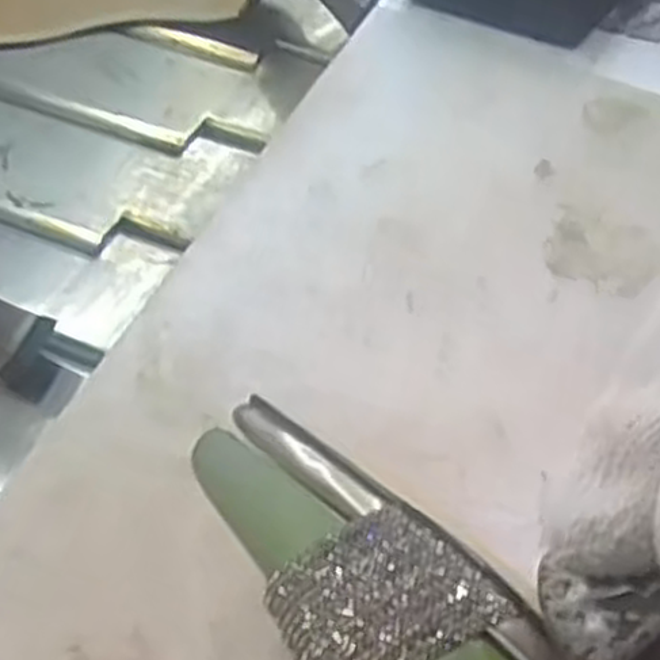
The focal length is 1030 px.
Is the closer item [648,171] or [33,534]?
[33,534]

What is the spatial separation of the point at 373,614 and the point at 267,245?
0.593ft

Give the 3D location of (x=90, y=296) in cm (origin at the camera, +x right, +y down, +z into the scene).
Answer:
(-9.2, -1.3, 40.7)

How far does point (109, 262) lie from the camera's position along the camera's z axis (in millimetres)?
419

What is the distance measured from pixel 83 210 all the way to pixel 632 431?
324 millimetres

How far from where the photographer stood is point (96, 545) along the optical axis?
274 millimetres

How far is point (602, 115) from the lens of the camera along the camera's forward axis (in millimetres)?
367

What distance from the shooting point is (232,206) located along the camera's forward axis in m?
0.35

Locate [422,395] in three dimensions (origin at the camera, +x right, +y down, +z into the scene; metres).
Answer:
(0.027, 0.019, 0.298)

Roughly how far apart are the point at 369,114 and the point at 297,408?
133 millimetres

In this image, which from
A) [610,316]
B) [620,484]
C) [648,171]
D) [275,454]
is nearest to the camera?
[620,484]

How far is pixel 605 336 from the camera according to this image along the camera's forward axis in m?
0.30

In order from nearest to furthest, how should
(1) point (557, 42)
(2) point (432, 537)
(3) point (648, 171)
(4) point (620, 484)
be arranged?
(4) point (620, 484) → (2) point (432, 537) → (3) point (648, 171) → (1) point (557, 42)

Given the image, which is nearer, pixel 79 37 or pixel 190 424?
pixel 190 424

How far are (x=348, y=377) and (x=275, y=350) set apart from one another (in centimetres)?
2.4

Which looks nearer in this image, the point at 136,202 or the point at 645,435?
the point at 645,435

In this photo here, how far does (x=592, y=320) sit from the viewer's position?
310 mm

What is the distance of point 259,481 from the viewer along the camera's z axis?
0.20 metres

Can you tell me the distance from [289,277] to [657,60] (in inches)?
6.73

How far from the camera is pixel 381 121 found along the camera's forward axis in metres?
0.38

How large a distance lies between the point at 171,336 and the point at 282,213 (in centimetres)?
6.0

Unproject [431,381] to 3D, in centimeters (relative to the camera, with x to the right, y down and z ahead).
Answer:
(3.0, 1.5, 30.1)

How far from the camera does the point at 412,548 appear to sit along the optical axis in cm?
18.2
